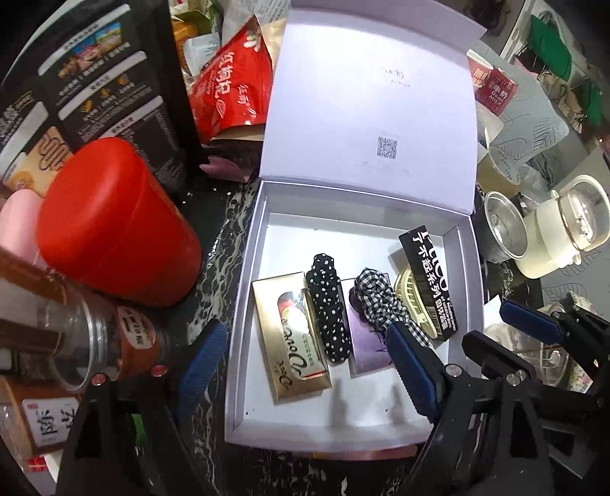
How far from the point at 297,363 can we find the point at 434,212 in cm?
19.6

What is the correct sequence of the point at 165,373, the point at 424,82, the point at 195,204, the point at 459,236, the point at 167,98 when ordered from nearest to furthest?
1. the point at 165,373
2. the point at 167,98
3. the point at 424,82
4. the point at 459,236
5. the point at 195,204

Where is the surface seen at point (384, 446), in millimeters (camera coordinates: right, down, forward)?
(63, 146, 130)

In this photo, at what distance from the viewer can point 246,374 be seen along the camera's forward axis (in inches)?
7.60

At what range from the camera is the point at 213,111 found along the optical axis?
7.47 inches

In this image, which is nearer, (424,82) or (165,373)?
(165,373)

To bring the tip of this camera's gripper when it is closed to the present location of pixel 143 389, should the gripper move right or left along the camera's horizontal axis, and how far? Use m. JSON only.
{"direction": "left", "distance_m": 0.054}

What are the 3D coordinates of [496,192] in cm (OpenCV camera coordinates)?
(26.4, -8.9, 22.9)

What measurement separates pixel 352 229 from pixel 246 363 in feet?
0.57

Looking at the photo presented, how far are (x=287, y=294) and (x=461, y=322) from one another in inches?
7.24

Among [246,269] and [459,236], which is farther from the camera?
[459,236]

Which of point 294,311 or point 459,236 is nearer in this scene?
point 294,311

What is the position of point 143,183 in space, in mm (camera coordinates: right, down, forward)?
(-101, -47, 117)

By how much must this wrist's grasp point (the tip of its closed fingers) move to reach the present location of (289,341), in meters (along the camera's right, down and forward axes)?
(-0.010, 0.029, 0.042)

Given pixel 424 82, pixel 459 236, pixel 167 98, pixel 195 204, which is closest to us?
pixel 167 98

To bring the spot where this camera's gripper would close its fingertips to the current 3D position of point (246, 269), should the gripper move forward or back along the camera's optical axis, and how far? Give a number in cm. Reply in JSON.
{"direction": "forward", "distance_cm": 5.1}

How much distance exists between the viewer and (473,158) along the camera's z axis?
0.613 ft

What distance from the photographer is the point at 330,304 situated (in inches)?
7.83

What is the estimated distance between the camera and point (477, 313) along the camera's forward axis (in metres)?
0.18

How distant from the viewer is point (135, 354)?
14.4 centimetres

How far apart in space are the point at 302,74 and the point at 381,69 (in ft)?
0.26

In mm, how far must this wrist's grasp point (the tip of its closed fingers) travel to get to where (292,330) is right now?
50

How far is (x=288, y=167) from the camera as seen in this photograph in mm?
196

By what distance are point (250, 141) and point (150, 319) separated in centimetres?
20.5

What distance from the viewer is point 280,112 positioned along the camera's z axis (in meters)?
0.18

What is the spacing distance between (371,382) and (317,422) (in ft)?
0.21

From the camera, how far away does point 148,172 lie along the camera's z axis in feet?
0.42
